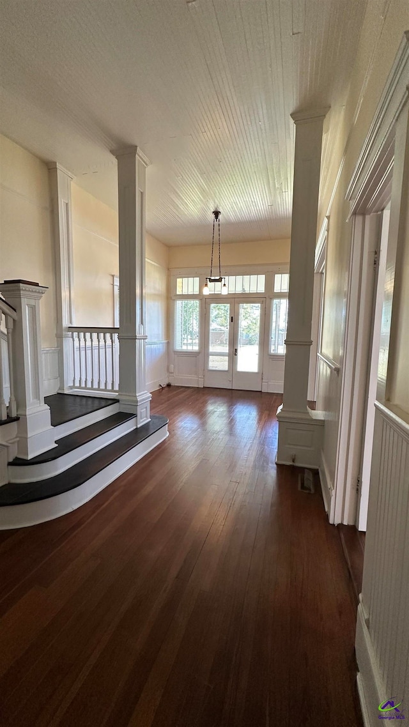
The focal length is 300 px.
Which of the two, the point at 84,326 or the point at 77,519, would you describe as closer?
the point at 77,519

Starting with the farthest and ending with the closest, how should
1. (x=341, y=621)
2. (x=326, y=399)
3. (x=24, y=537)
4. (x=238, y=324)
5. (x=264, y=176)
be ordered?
(x=238, y=324) > (x=264, y=176) > (x=326, y=399) > (x=24, y=537) > (x=341, y=621)

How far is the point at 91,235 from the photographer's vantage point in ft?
15.0

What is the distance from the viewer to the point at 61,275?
3.94m

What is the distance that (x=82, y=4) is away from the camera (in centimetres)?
189

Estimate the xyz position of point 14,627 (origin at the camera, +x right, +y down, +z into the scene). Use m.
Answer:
(-0.88, 1.22, 1.39)

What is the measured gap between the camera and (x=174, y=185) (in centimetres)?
421

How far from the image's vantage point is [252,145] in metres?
3.31

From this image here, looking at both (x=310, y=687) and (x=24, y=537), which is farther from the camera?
(x=24, y=537)

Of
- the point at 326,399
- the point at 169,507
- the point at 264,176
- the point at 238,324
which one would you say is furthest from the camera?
the point at 238,324

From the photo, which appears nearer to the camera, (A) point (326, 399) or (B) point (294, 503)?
(B) point (294, 503)

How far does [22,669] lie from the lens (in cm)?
121

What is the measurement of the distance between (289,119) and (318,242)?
193 cm

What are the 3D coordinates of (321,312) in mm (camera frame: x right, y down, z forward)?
(1898, -837, 4867)

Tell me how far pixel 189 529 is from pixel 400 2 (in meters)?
2.87

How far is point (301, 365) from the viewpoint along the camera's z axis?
302 cm

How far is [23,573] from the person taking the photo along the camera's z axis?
1683mm

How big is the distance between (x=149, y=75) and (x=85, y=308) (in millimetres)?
2913

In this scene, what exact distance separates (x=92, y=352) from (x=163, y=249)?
4.02m

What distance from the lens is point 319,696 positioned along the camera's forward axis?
3.76 feet

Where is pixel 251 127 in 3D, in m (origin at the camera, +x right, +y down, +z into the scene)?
(0.47, -2.37, 3.01)

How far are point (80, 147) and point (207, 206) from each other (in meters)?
2.11

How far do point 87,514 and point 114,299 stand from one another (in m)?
3.73
